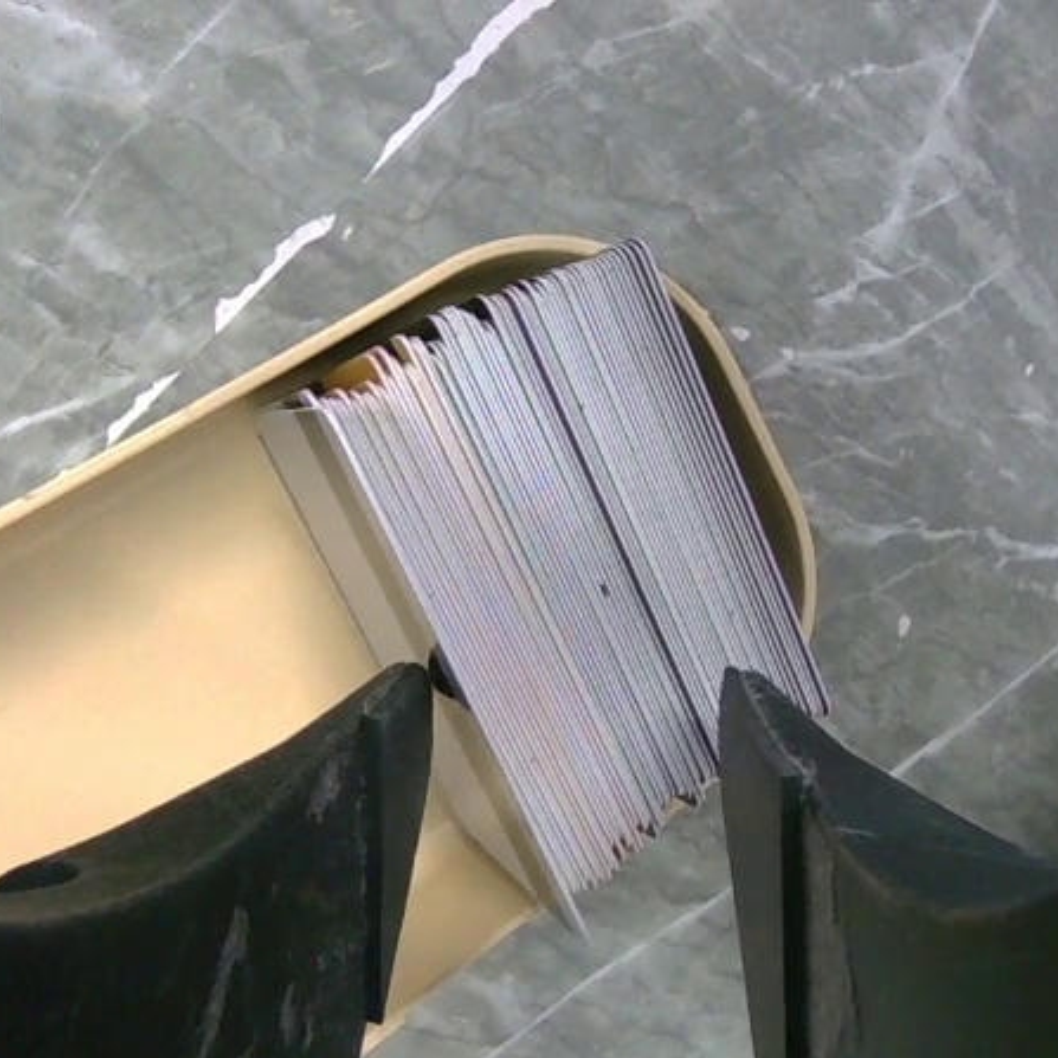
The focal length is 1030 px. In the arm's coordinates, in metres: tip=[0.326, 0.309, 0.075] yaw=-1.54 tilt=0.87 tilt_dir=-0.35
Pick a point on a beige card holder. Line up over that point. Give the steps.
Beige card holder: pixel (138, 626)
Where the gripper would land: (556, 683)
Gap right in the image ≈ -0.059 m
Gap up in the image ≈ 0.005 m
Image right, in the arm's axes = (cos(yaw), sin(yaw)) = (cos(-1.54), sin(-1.54)) = (0.031, -1.000)
Image up, in the arm's axes = (-sin(yaw), cos(yaw)) = (1.000, 0.031)
Move = gap right × image right + gap up × image up = -0.059 × (0.031, -1.000) + 0.005 × (1.000, 0.031) = (0.003, 0.059) m
Target = tip + move = (0.326, 0.309) + (0.003, 0.059) = (0.329, 0.368) m
Distance to move = √(0.003² + 0.059²) = 0.059 m
Lined up before the move (within 0.02 m)? 0.059 ≥ 0.02, so no
